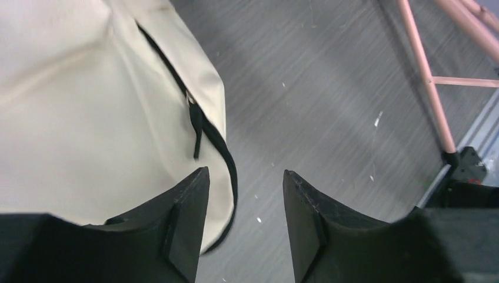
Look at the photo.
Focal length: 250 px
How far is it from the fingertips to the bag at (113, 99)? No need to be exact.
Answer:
About 12 cm straight-line.
